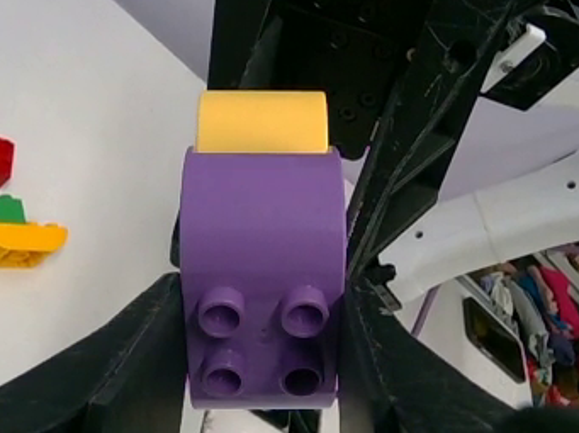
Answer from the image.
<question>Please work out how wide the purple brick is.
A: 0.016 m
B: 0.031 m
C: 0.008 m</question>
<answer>B: 0.031 m</answer>
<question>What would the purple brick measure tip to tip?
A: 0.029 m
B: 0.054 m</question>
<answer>B: 0.054 m</answer>
